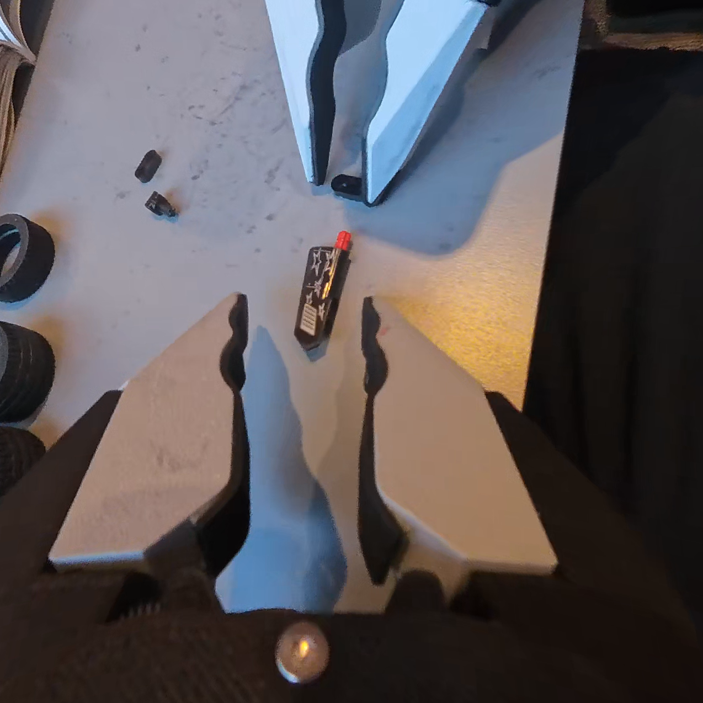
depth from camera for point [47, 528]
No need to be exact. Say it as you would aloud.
Sixty-two millimetres
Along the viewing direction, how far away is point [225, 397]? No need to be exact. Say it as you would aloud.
Ninety millimetres
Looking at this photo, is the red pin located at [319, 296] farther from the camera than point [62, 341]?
No
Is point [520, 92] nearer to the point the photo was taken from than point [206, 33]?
Yes
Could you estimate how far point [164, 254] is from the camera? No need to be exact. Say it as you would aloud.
One hundred eighty-six millimetres
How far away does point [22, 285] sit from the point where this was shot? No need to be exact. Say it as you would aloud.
One hundred ninety-four millimetres
